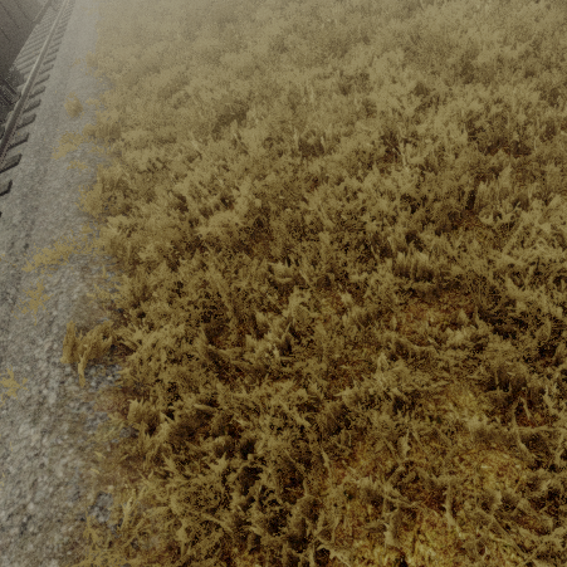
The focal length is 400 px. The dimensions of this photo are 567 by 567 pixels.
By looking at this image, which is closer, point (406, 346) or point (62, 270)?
point (406, 346)

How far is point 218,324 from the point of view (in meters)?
4.32

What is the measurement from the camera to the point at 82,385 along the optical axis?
374 centimetres

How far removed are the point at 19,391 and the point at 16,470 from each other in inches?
32.0

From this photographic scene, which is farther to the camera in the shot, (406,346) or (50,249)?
(50,249)

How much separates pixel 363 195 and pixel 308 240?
0.72 meters

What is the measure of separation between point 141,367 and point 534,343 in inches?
133

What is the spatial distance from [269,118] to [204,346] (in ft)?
12.0

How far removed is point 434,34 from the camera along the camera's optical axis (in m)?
5.45

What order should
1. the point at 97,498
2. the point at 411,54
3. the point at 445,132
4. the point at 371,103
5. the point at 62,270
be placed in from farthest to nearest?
the point at 411,54, the point at 371,103, the point at 62,270, the point at 445,132, the point at 97,498

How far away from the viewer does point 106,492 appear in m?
3.22

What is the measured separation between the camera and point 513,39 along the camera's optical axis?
4774 mm

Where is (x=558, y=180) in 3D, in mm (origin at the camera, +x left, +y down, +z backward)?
(-2498, -970, -3880)

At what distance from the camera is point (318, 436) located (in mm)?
3038

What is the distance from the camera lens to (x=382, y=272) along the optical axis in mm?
3674

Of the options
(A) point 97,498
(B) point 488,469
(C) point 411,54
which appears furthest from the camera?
(C) point 411,54

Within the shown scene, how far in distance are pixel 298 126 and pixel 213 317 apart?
2996 millimetres

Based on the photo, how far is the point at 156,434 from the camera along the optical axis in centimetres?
350

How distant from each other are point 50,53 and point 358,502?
1583 centimetres

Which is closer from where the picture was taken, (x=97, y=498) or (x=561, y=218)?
(x=97, y=498)

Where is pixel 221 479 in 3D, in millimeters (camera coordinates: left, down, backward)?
(467, 1405, -3041)

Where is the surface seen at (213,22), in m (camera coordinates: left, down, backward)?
(1.83, -6.75, -9.62)

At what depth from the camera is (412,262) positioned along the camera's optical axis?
148 inches
